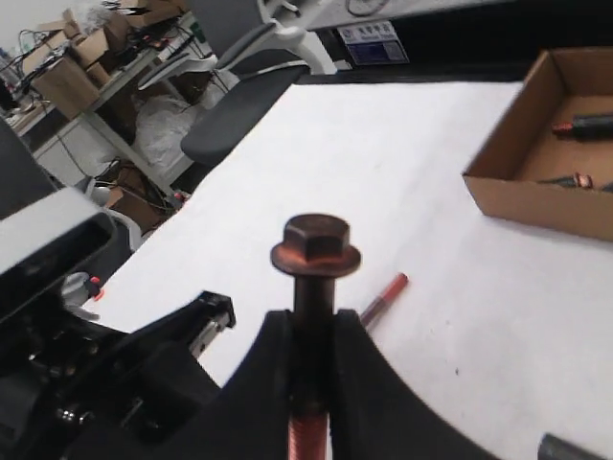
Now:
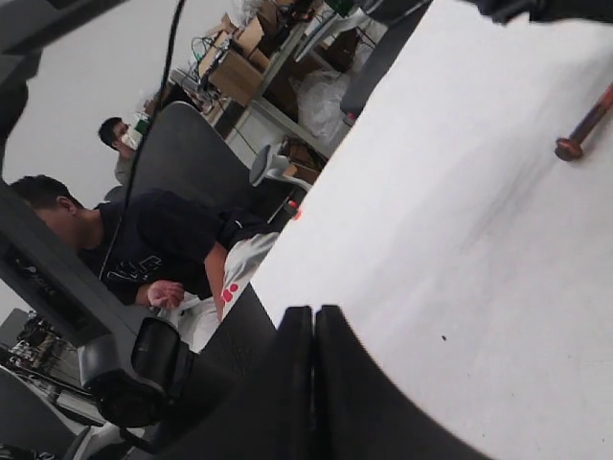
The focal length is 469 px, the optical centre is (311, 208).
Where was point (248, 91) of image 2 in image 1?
[78, 105]
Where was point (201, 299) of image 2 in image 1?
out of view
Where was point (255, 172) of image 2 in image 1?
hidden
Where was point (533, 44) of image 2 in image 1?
[344, 197]
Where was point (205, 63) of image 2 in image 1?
[32, 59]
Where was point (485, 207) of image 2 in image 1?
hidden
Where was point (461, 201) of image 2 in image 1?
hidden
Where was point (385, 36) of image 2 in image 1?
[237, 87]
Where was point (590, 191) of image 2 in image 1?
hidden
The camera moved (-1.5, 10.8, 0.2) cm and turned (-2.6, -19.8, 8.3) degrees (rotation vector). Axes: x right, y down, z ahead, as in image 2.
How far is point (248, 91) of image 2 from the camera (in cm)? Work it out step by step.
In image 1: (78, 105)
Lens distortion: small
Without the rotation = (78, 105) rotated by (2.6, 19.8, -8.3) degrees = (243, 115)
Disparity in y = 115 - 91 = 24 px
Pixels from centre = 115 - 208 = -93 px
Depth = (focal length * move down - pixels from centre * move ahead) / disparity = (469 * 10.8 - (-93) * 0.2) / 24 = (5065.2 - (-18.6)) / 24 = 5083.8 / 24 = 211.8 cm
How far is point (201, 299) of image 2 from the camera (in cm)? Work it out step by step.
In image 1: out of view, so can't triangulate
Estimated depth ≈ 145.5 cm
